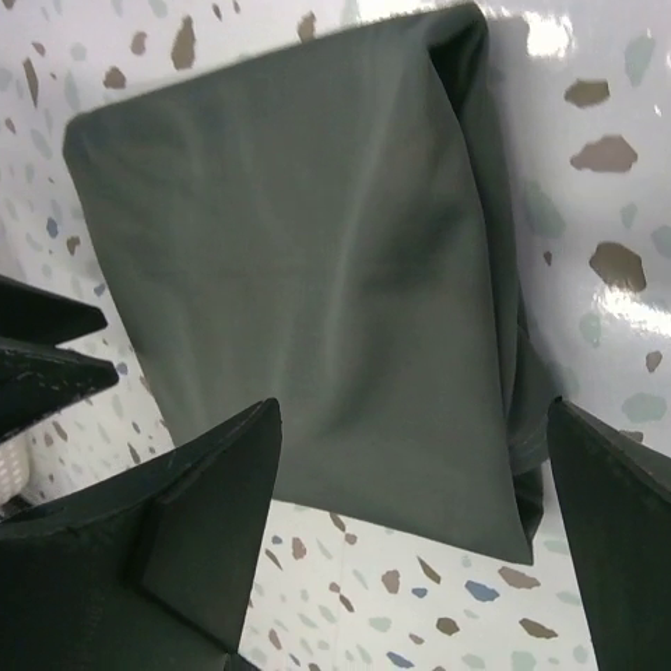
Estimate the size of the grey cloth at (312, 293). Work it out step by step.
Actual span ≈ 19.8 cm
Edge pixels: (269, 55), (352, 514)
Span in the image = √((352 - 269)² + (514 - 55)²) = 466 px
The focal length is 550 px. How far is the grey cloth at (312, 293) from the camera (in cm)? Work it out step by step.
Depth = focal length · actual span / span in the image = 550 · 19.8 / 466 = 23.4 cm
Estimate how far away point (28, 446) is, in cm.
52.8
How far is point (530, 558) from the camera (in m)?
0.220
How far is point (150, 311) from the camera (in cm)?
29.1
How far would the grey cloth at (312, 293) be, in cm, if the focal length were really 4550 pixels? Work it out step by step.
Depth = focal length · actual span / span in the image = 4550 · 19.8 / 466 = 193.3 cm
